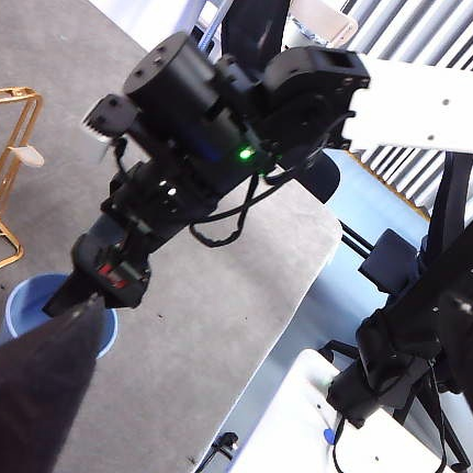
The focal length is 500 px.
Input: How far is the blue cup at (24, 316) beyond where the jaws currently end, along the gripper axis in metres?
Output: 0.237
Input: Looking through the gripper camera, what's the vertical distance between the gripper's aim line and the blue cup at (24, 316) in metres?
Output: 0.153 down
Input: State whether the blue cup at (24, 316) appears left or right of the gripper.
Output: left
